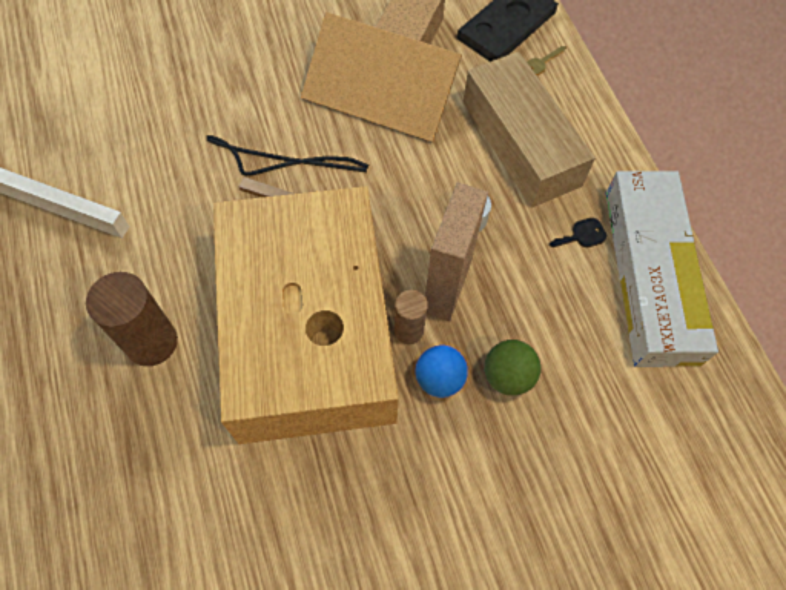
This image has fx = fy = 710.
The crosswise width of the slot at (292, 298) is 1.4 cm.
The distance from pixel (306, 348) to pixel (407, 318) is 7.8 cm.
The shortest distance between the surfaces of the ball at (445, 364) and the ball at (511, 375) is 1.3 cm.
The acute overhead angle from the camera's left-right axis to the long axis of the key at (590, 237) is 19°.
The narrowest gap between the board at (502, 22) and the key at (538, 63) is 2.0 cm.
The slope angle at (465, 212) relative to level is 0°.
